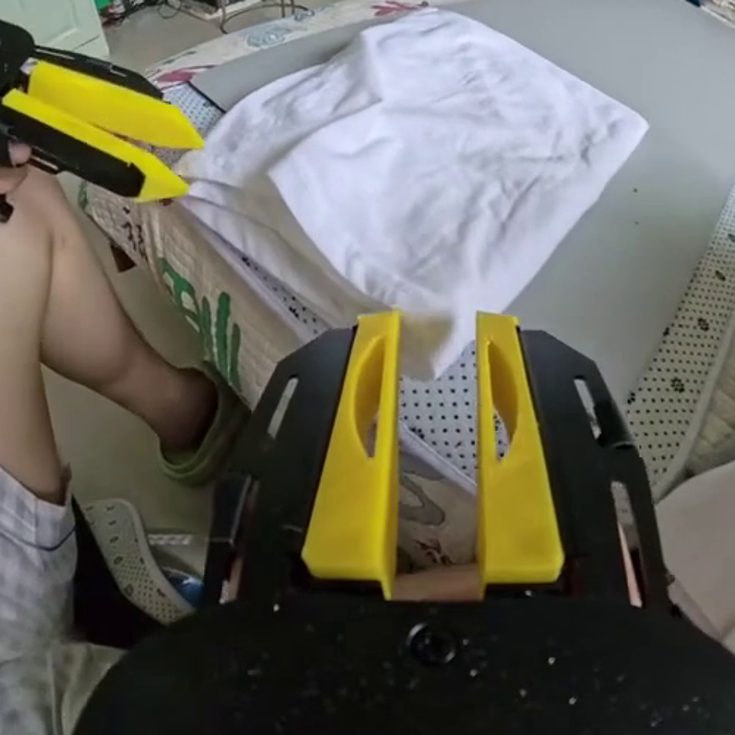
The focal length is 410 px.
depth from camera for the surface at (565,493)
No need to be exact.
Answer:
3 inches
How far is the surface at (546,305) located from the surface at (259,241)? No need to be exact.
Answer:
7 inches
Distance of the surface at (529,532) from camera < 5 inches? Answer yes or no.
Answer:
yes
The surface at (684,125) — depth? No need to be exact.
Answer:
14 inches
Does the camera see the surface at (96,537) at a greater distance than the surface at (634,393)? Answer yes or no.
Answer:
yes
